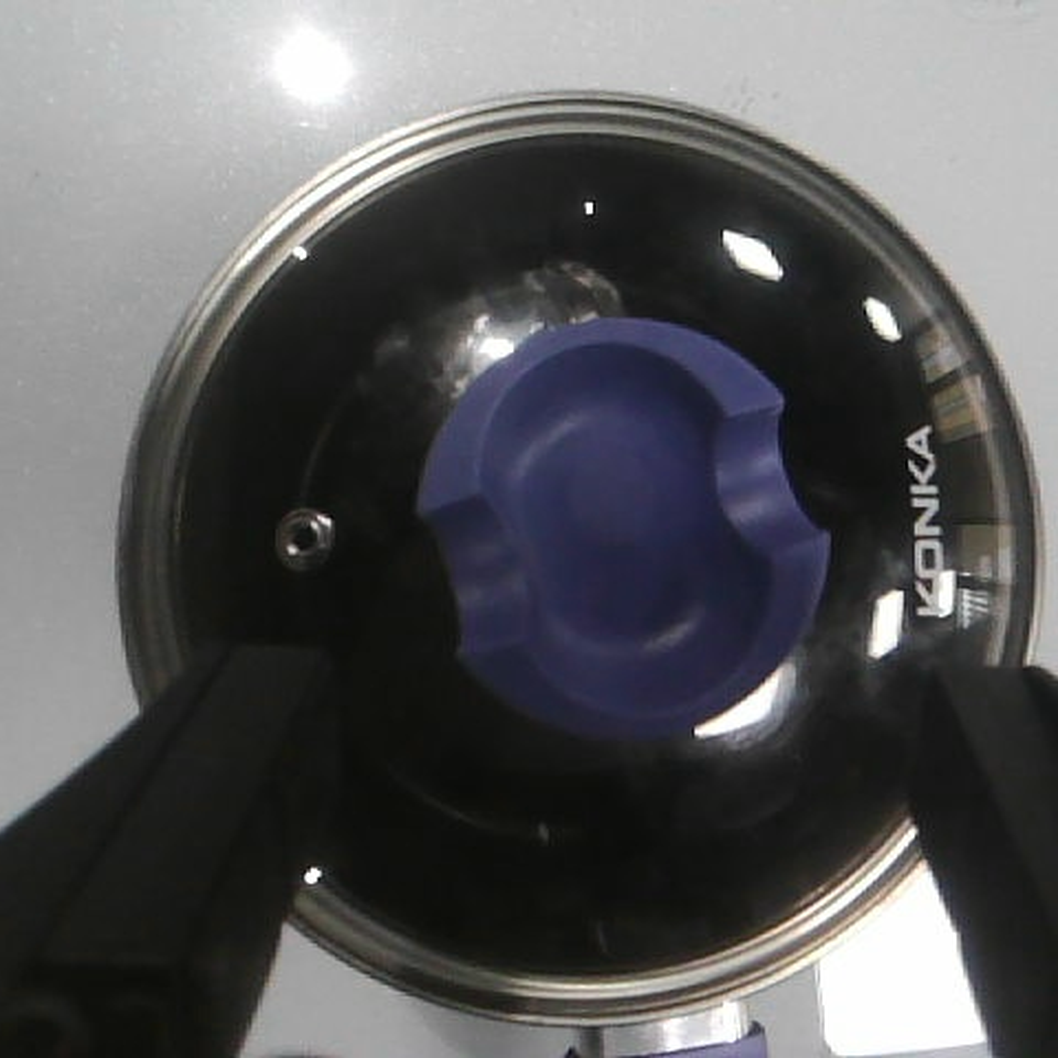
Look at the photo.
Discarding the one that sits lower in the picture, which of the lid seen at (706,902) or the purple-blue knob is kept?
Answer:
the purple-blue knob
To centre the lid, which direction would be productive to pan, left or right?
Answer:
right
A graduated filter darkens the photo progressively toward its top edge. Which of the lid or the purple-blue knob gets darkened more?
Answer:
the purple-blue knob
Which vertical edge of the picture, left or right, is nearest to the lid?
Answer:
right
